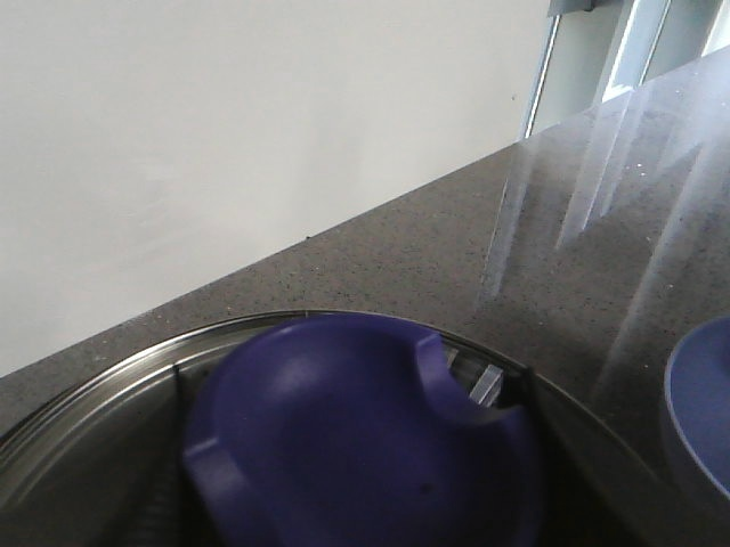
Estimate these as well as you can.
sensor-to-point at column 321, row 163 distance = 18.6 in
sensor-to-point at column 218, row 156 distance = 15.5 in
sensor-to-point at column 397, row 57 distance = 19.2 in
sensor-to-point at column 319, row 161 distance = 18.5 in
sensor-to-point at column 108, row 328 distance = 15.3 in
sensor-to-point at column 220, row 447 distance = 3.4 in
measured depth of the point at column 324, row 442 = 3.9 in
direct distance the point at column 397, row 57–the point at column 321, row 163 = 4.5 in
